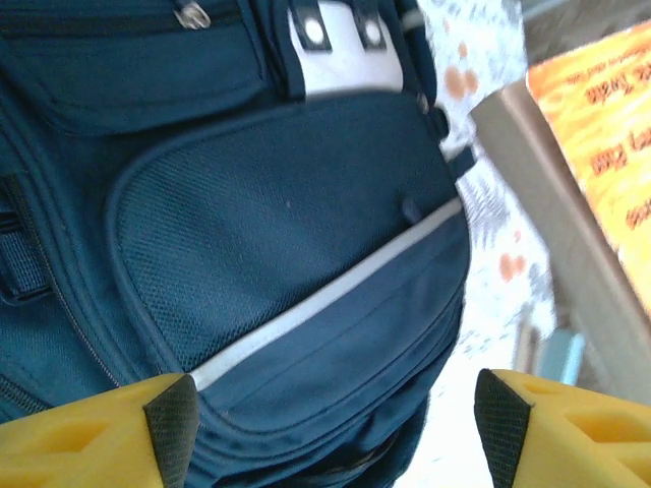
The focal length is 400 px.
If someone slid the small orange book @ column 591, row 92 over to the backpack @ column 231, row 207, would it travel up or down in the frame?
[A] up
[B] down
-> B
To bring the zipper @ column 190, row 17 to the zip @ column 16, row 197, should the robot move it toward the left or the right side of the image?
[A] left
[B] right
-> A
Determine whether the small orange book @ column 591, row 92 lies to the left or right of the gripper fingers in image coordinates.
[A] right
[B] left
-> A
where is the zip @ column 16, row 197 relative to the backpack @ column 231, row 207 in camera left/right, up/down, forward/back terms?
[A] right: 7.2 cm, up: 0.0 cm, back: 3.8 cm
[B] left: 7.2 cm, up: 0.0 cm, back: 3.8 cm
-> B
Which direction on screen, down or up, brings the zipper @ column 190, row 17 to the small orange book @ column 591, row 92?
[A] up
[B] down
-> B
